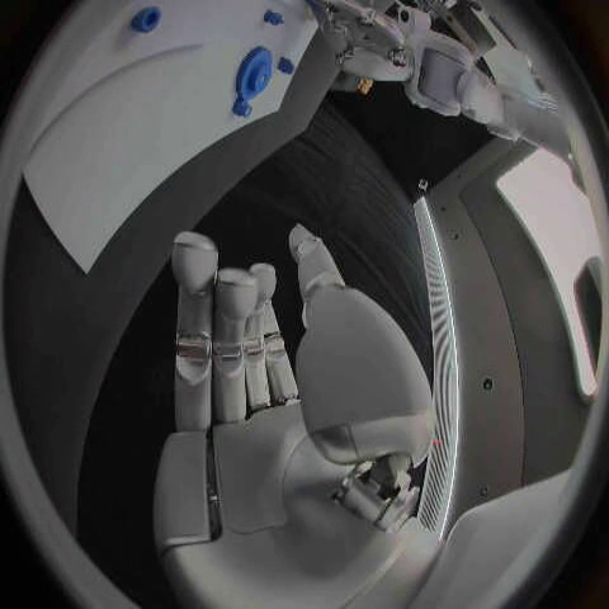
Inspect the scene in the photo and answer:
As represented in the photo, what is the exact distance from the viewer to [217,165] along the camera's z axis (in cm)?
23.5

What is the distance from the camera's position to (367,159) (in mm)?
1836

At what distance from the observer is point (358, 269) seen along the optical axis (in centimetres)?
106.6

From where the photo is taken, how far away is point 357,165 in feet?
5.19

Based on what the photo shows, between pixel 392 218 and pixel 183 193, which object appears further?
pixel 392 218

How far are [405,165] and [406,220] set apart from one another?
3.013 feet

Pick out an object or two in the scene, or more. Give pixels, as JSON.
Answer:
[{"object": "disc", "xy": [253, 80]}]

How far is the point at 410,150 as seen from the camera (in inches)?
73.55

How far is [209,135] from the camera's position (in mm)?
161

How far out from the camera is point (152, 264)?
209 mm

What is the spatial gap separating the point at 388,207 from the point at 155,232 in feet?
6.90

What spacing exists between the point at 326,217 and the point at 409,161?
2259 mm

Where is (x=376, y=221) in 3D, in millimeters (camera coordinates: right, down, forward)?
(698, -604, 1401)

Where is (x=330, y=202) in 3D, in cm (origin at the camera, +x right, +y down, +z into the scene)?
(21.9, -57.5, 111.7)

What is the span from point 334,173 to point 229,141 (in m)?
1.32

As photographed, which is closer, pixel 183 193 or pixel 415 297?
pixel 183 193

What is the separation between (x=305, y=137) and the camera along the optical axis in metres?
1.23
